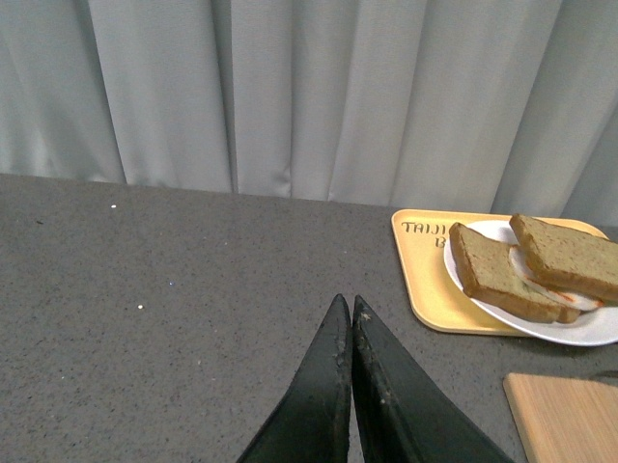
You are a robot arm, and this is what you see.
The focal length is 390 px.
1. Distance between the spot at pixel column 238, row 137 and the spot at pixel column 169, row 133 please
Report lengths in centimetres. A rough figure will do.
10 centimeters.
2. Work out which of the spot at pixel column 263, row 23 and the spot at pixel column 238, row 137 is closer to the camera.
The spot at pixel column 263, row 23.
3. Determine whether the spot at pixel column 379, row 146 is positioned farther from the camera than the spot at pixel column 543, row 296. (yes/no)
Yes.
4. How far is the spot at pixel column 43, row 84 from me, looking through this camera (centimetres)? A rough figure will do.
52 centimeters.
